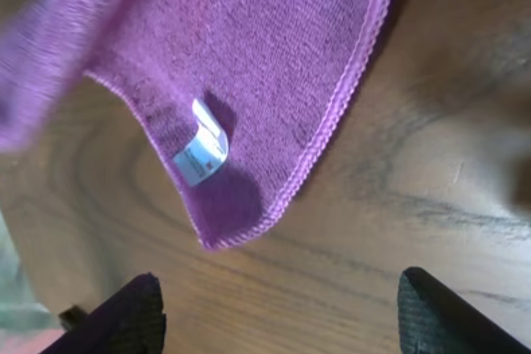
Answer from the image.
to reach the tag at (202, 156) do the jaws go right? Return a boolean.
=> False
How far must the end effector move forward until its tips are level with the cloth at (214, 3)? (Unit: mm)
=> 89 millimeters
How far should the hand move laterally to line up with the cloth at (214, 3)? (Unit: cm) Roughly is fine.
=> 2 centimeters to the left
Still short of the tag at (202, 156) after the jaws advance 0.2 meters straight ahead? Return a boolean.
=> False
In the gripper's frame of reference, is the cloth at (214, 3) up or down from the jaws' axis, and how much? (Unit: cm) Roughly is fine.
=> 5 centimeters up
